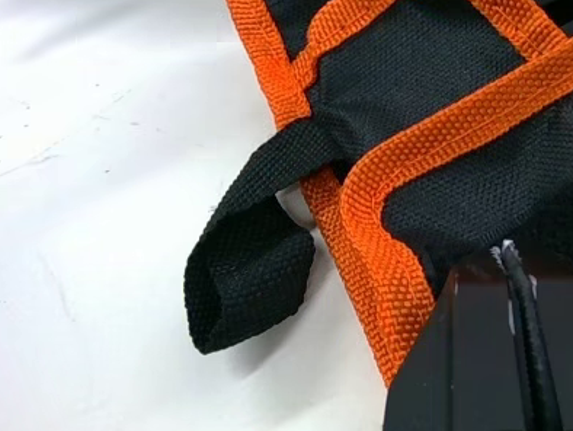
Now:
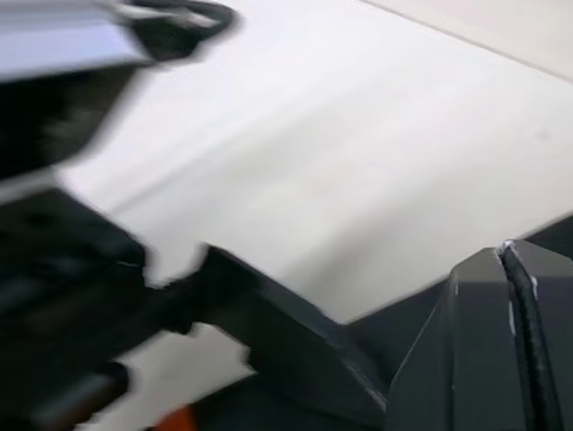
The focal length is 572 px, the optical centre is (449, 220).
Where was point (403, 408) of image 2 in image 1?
on the gripper
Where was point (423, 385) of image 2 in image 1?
on the gripper
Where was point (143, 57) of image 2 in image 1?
out of view
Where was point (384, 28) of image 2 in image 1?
out of view
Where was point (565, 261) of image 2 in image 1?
on the gripper
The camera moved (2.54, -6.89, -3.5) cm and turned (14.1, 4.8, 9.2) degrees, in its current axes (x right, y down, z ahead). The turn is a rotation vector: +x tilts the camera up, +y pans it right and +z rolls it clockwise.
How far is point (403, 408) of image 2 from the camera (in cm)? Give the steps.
Match in image 1: it moves with the camera, so can't triangulate
Depth ~ 6.3 cm
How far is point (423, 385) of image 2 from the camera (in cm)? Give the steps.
Match in image 1: it moves with the camera, so can't triangulate
Depth ~ 6.4 cm
